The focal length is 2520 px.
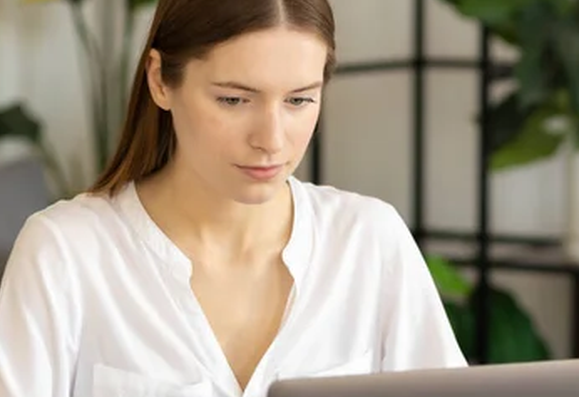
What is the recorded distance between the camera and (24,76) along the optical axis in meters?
6.42

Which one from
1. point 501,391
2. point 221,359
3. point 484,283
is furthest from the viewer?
point 484,283

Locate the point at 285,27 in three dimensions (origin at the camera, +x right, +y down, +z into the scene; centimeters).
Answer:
(0, -16, 239)

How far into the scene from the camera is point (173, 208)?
260 centimetres

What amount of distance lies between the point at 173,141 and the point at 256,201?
0.71ft

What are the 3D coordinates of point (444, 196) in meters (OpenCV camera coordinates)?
(0.37, 0.00, 6.00)

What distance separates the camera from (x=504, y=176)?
19.2 ft

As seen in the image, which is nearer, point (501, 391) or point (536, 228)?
point (501, 391)

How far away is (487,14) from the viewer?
5110 mm

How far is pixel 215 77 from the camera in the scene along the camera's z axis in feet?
7.83

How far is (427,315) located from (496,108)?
2636 millimetres

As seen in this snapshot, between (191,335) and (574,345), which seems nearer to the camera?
(191,335)

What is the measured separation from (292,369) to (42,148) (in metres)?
3.72

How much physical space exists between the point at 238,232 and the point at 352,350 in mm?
174

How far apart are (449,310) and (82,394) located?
2.86m

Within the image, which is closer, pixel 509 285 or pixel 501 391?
pixel 501 391

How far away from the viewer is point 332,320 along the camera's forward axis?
2.63 meters

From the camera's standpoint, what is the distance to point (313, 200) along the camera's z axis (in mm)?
2724

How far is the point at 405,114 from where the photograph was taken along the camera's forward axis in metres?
6.06

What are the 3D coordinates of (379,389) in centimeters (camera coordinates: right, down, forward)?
(7, 14, 184)

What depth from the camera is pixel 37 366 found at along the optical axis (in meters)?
2.44

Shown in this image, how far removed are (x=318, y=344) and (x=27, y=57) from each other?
12.9 feet

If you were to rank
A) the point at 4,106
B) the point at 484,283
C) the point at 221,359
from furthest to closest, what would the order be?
the point at 4,106 → the point at 484,283 → the point at 221,359
